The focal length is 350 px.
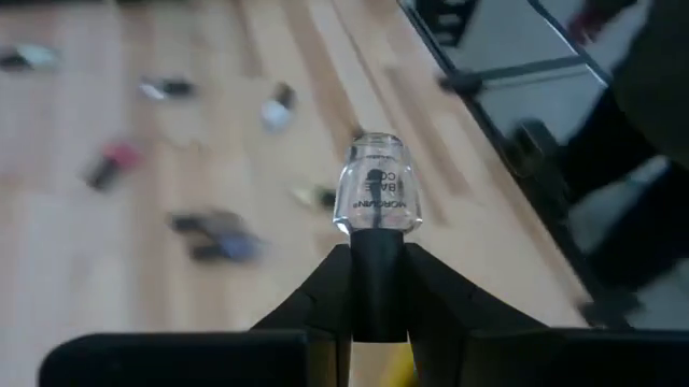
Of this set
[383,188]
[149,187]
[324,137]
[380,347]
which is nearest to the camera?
[383,188]

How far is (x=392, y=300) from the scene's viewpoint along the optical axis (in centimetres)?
9.1

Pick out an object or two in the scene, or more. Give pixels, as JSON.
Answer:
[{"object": "clear nail polish bottle", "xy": [376, 198]}]

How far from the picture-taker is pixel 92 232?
0.327m

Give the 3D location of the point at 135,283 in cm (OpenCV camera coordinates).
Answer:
(-18.8, 7.7, 30.7)

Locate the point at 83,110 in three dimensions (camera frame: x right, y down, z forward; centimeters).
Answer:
(-30.5, -10.0, 39.9)

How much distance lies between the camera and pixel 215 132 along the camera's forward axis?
0.397m

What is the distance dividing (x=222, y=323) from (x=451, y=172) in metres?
0.281

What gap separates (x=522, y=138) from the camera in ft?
1.243

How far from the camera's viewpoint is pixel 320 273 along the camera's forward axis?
83mm

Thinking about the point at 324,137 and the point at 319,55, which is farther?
the point at 319,55

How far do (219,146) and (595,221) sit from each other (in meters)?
0.425

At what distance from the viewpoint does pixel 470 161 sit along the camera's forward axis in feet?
1.335

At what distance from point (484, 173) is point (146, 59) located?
44.6 cm

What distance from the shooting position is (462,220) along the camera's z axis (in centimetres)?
36.6

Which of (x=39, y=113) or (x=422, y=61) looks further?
(x=422, y=61)

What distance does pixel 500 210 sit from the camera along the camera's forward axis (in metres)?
0.377

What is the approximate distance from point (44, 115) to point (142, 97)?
0.103 meters
